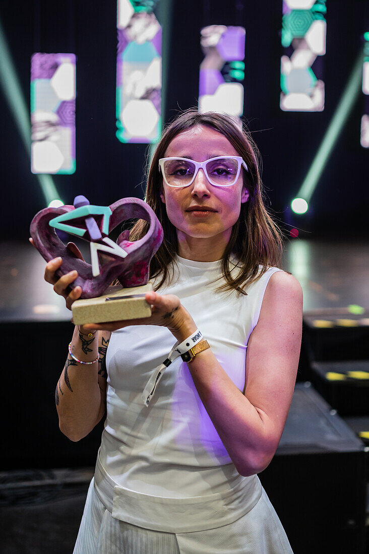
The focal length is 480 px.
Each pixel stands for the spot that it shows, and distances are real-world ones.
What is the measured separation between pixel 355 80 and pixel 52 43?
338 cm

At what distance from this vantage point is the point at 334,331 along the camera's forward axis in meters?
2.58

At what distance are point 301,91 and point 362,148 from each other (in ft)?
3.30

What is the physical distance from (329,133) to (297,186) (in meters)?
0.72

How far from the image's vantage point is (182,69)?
520 cm

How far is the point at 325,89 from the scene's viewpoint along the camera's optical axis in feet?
18.0

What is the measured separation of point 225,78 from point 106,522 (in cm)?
505

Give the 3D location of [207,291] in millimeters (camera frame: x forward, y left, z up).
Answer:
(1079, -53, -34)

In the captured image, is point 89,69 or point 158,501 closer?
point 158,501

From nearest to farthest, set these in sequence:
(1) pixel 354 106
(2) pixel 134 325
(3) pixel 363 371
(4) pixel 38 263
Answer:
(2) pixel 134 325, (3) pixel 363 371, (4) pixel 38 263, (1) pixel 354 106

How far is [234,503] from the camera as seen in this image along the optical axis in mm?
990

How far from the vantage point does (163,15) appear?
16.5 feet

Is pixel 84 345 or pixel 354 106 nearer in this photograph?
pixel 84 345

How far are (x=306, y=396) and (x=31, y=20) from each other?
4819 millimetres

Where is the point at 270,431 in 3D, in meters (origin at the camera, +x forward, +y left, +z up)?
(0.92, -0.17, -0.30)

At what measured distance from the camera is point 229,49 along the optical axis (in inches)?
205

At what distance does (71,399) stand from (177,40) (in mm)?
4981

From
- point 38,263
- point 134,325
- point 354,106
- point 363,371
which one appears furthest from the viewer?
point 354,106

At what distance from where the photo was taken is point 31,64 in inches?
202

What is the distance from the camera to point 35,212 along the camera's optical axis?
5.27 metres

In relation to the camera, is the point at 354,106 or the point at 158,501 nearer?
the point at 158,501

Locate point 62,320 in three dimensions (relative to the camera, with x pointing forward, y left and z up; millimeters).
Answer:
(2371, 605, -217)

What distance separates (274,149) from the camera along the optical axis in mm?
5586
